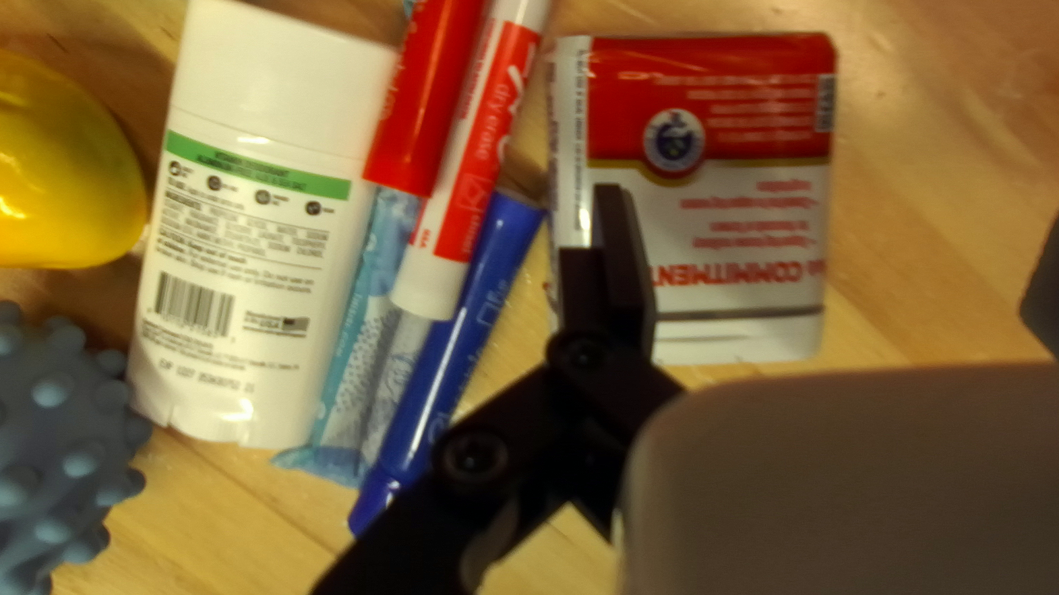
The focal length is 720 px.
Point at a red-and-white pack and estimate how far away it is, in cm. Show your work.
Pixel: (730, 204)
Endpoints: (692, 37), (692, 363)
Apparent span = 363 - 37 = 326 px
Real span ≈ 8.0 cm
Distance = focal length · real span / apparent span = 720 · 8.0 / 326 = 17.7 cm
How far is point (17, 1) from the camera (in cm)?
19.6
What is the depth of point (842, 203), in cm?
22.0
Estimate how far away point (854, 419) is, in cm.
7.3
